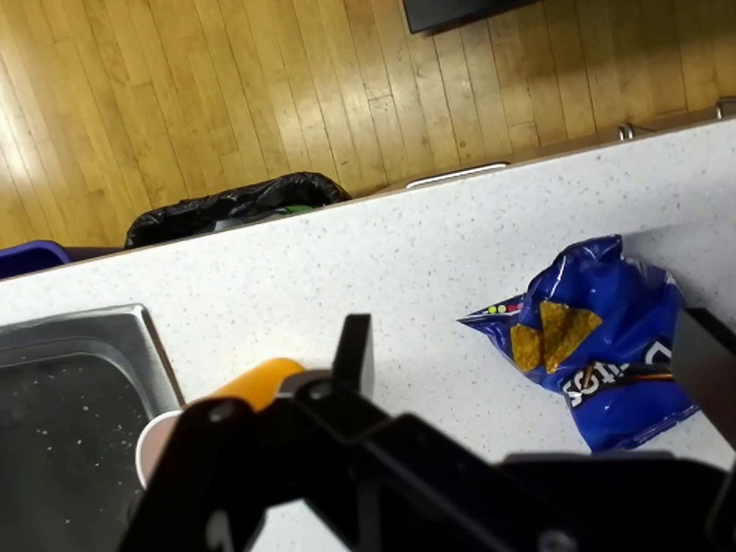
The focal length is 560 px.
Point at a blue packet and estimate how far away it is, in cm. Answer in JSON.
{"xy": [582, 332], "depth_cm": 34.5}
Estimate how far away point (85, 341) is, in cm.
49.6
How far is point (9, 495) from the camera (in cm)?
59.0
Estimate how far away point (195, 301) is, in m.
0.46
